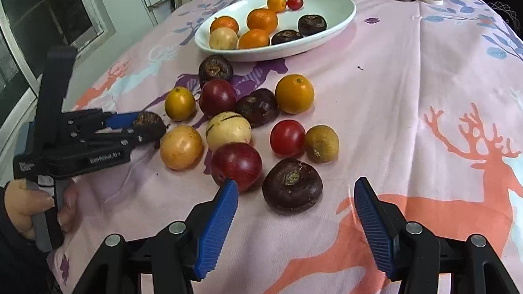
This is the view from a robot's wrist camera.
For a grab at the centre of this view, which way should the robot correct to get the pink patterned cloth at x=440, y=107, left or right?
right
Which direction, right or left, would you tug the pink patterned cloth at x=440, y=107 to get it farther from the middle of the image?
right
